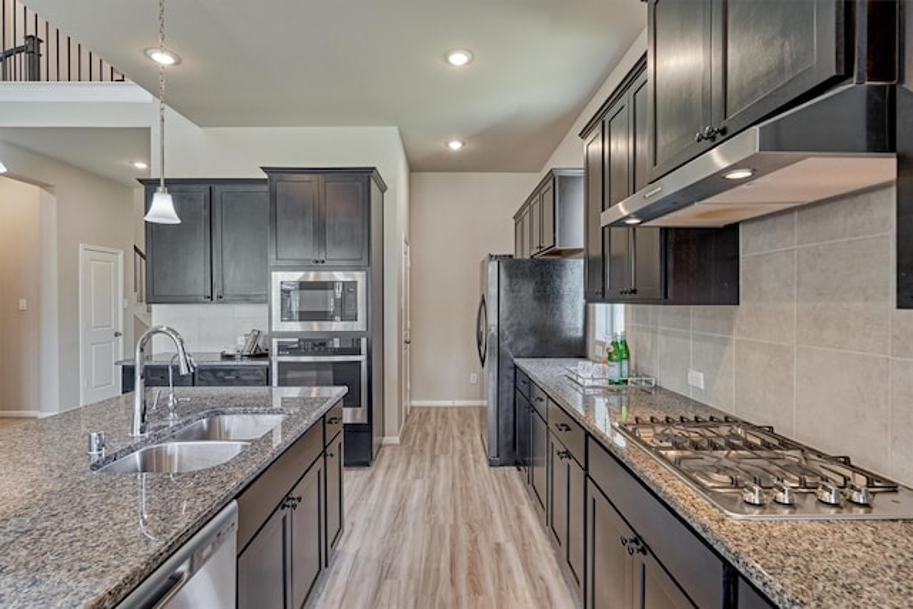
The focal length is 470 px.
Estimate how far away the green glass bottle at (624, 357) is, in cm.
268.8
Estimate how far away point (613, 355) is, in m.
2.690
